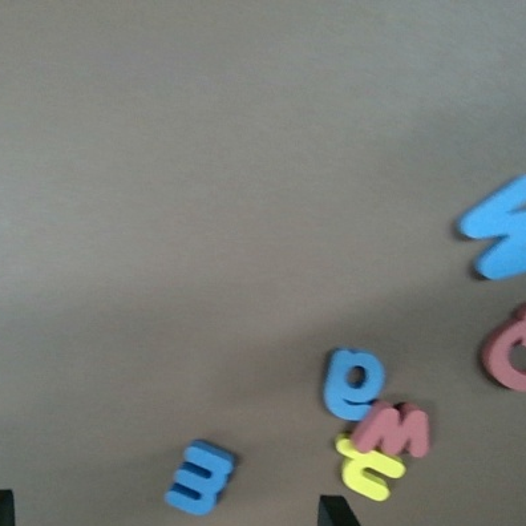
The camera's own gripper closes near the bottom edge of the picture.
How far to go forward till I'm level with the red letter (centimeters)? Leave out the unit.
6.9
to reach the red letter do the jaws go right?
yes
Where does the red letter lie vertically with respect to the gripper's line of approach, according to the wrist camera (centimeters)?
up by 0.8
